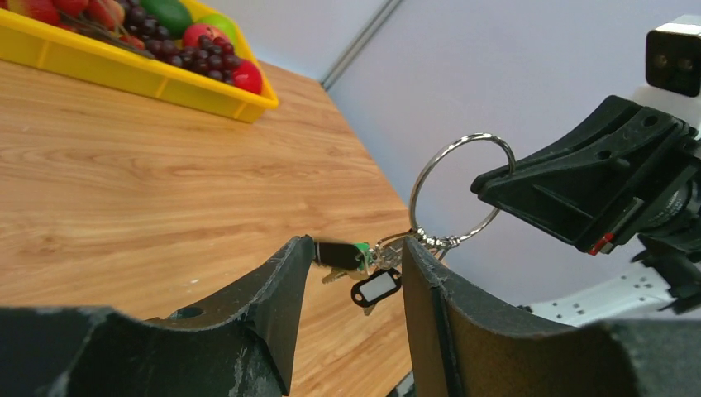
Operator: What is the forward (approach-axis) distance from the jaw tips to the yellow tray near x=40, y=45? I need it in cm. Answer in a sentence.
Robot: Depth-wise, along the approach, the yellow tray lies in front of the fingers by 27.8 cm.
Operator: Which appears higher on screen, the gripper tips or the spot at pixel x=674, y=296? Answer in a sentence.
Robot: In the photo, the gripper tips appear higher than the spot at pixel x=674, y=296.
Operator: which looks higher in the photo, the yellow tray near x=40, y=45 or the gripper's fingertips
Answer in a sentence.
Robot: The yellow tray near x=40, y=45 is higher in the photo.
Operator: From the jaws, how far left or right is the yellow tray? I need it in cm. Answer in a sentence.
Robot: The lateral shift required before the jaws line up with the yellow tray is 33.1 cm left.
